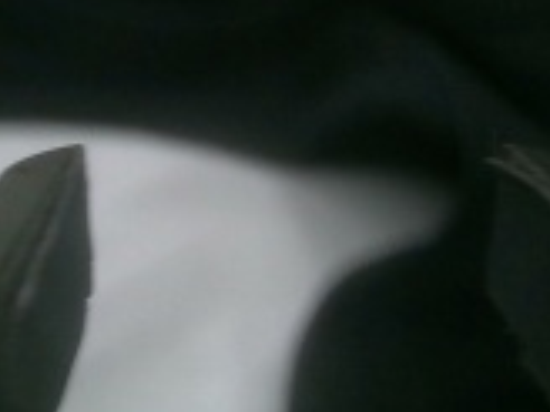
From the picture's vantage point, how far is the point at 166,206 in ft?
0.550

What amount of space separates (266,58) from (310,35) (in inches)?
0.48

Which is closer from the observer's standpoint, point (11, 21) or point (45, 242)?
point (45, 242)

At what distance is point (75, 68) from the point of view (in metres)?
0.180

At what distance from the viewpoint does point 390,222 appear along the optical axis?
179 mm

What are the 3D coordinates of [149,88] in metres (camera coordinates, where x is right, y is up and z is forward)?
(-0.032, 0.030, 0.181)

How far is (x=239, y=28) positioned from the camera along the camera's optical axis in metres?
0.178

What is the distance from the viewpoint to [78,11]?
7.08 inches

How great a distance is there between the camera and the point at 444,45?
173 millimetres

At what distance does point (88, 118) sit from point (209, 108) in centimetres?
3.0

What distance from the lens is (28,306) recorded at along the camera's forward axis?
0.237 feet

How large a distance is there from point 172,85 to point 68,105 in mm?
27

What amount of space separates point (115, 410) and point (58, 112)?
75mm

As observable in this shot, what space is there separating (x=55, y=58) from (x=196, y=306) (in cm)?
7.4

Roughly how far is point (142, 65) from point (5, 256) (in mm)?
116

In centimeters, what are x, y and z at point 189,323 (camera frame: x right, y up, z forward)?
(-1.8, -2.5, 15.5)

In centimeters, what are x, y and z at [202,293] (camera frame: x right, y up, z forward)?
(-1.6, -1.9, 15.7)

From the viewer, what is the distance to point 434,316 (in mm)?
148

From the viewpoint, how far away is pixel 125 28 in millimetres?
180
